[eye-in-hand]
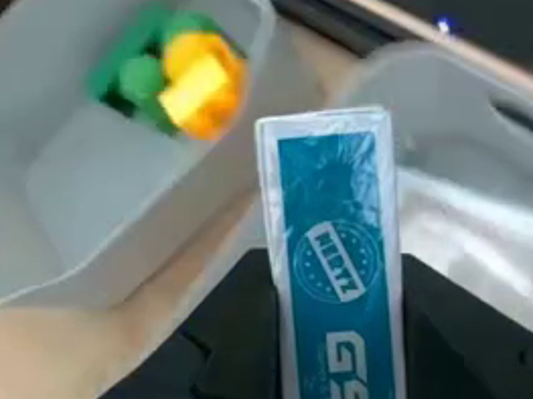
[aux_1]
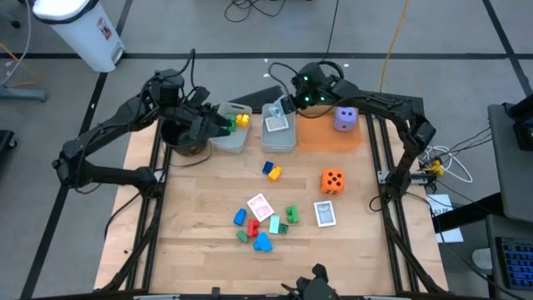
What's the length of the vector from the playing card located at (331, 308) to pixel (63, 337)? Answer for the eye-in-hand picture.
Roughly 311 millimeters.

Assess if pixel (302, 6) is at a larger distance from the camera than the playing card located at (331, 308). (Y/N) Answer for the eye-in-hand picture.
Y.

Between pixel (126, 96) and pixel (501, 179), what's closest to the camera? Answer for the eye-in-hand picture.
Pixel (501, 179).

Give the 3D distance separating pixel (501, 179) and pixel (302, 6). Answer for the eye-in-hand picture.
Roughly 136 millimeters.

